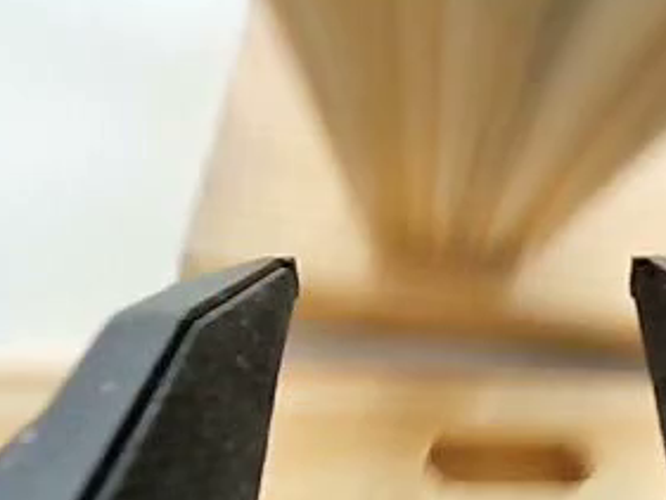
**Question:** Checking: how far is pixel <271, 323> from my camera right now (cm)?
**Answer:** 9.5 cm

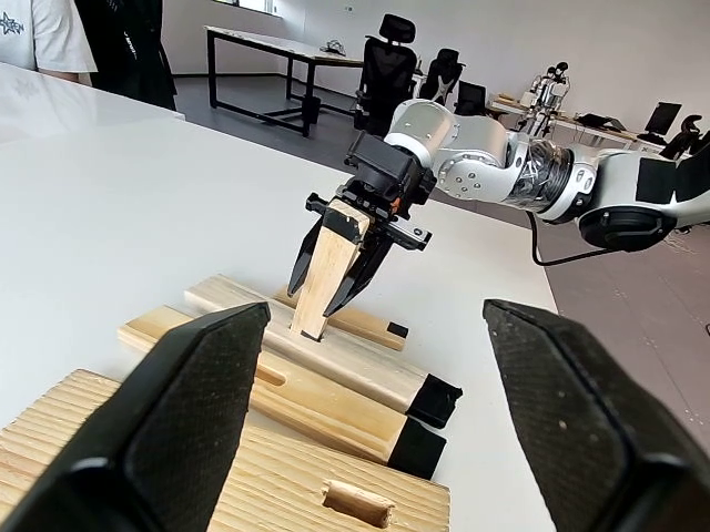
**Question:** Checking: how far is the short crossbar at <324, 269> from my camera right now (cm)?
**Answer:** 24.1 cm

